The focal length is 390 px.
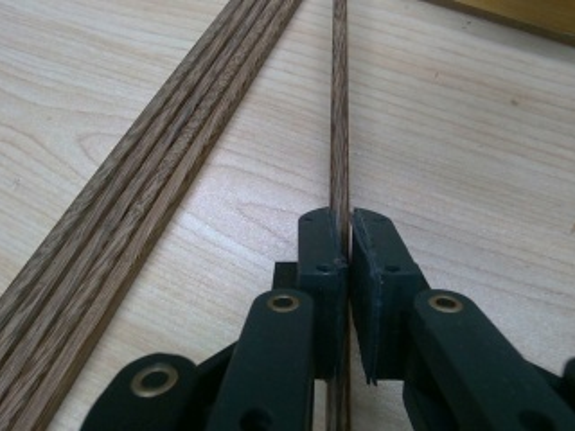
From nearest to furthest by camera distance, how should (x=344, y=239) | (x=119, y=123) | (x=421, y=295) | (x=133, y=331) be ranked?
1. (x=421, y=295)
2. (x=344, y=239)
3. (x=133, y=331)
4. (x=119, y=123)

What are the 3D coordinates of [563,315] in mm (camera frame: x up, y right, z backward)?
(-29, 81, -110)

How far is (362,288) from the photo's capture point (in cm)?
8.3

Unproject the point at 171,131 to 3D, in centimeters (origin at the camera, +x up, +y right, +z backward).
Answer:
(3.0, -4.1, -14.1)

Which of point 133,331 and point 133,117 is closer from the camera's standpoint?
point 133,331

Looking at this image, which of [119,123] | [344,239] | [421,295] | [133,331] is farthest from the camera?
[119,123]

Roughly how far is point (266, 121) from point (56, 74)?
90 millimetres

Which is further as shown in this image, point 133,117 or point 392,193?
point 133,117

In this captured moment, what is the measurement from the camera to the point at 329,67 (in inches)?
5.89

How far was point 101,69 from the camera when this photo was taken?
16.0 cm

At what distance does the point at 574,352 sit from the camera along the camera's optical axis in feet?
0.347

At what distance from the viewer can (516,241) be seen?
0.119 meters

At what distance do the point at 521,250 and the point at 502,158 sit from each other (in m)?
0.032

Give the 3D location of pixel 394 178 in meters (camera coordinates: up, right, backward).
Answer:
(0.012, 0.036, -0.130)

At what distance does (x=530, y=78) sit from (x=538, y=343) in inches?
3.76

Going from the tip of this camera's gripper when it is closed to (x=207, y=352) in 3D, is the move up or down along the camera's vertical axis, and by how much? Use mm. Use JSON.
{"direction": "down", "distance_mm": 34}

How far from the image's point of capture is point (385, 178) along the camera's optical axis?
5.14 inches

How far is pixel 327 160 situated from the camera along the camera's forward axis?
13.5 centimetres

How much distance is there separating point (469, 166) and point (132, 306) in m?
0.119

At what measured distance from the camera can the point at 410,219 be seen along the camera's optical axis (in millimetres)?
125

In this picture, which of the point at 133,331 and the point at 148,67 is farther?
the point at 148,67

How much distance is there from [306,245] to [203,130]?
73 mm

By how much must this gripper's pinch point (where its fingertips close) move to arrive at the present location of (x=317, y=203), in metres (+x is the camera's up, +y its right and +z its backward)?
(0.010, -0.005, -0.016)

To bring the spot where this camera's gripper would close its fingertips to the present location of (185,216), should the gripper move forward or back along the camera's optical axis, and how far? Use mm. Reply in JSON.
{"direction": "forward", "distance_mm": 21}

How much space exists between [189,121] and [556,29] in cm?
14.2

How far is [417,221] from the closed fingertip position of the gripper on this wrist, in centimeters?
3.0

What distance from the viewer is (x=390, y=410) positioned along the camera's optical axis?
0.343 feet
